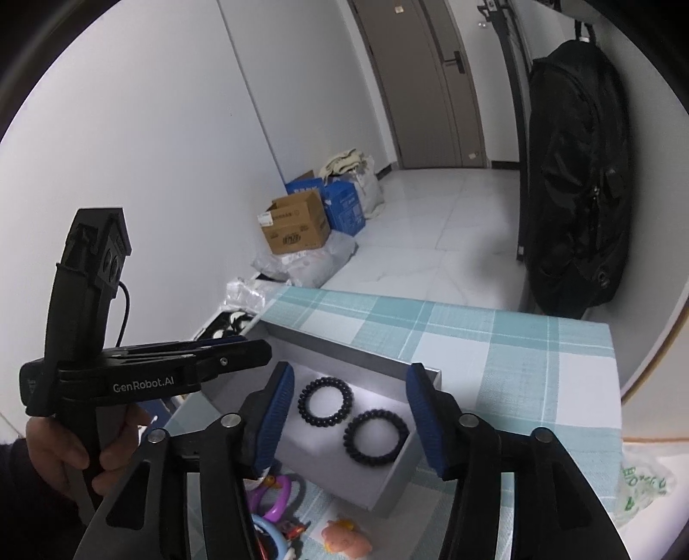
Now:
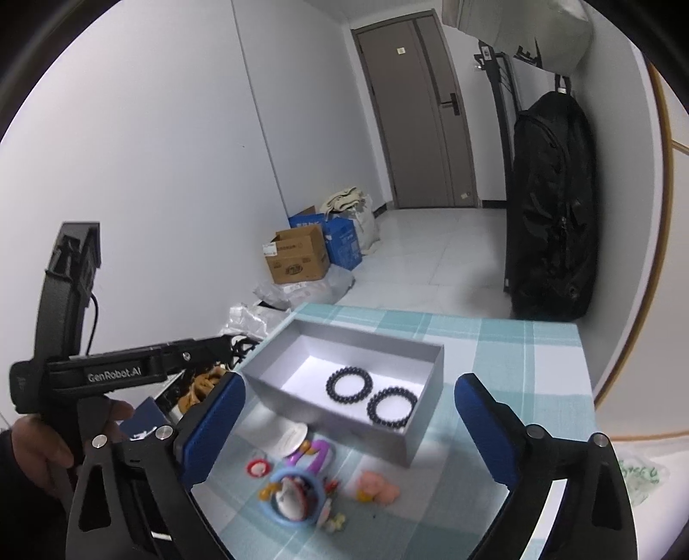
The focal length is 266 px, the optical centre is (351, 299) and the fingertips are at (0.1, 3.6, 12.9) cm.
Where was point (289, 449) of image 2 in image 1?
[251, 483]
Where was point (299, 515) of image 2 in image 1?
out of view
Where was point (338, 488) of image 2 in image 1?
[303, 535]
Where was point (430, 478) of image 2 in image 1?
[413, 531]
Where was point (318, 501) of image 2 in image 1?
[277, 554]
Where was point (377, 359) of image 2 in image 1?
[359, 373]
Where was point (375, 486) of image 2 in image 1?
[344, 542]
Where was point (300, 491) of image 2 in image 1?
[260, 539]
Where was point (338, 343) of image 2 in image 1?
[311, 349]
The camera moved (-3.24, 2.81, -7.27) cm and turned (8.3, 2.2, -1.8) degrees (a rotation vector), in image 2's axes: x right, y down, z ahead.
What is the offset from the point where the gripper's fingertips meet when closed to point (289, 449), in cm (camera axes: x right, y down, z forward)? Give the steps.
Match in image 1: (251, 483)
Lens distortion: too large to triangulate
Estimated depth ≈ 21.0 cm
Right of the camera ≈ -5.6 cm
Down from the camera ≈ 13.6 cm
Offset = (right, down, depth) - fingertips = (-5.6, 13.6, 21.0) - (0.1, 3.6, 12.9) = (-5.7, 10.0, 8.1) cm
Between the fingers? no
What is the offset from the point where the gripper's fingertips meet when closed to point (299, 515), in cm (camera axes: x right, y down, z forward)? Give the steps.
Match in image 1: out of view, so can't triangulate
Estimated depth ≈ 15.3 cm
Right of the camera ≈ -4.0 cm
Down from the camera ≈ 16.8 cm
Offset = (right, down, depth) - fingertips = (-4.0, 16.8, 15.3) - (0.1, 3.6, 12.9) = (-4.1, 13.2, 2.4) cm
Between the fingers? no
